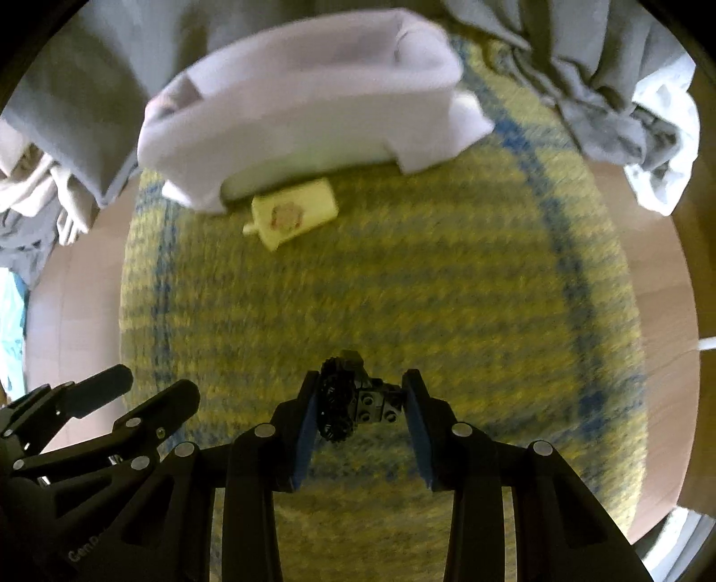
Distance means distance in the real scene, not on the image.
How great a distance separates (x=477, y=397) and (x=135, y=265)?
1.116 ft

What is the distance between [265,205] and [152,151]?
0.09m

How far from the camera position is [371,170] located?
8.14 inches

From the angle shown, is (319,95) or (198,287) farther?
(198,287)

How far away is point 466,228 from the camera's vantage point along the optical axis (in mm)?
191

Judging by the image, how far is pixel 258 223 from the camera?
0.17 metres

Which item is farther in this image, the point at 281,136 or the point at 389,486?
the point at 389,486

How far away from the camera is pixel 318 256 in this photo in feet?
0.65

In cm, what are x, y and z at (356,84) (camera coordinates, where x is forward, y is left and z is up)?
(11.0, 0.3, 11.6)

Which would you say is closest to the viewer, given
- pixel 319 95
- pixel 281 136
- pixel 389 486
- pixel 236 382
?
pixel 319 95

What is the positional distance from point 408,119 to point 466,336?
0.480 ft

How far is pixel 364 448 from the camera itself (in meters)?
0.17

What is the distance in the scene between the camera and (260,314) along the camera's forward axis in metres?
0.19

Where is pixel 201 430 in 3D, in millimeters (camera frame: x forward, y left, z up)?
(182, 132, -102)

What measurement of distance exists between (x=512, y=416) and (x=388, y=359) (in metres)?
0.10

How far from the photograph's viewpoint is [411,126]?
14.7 cm

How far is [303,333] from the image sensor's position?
188 mm
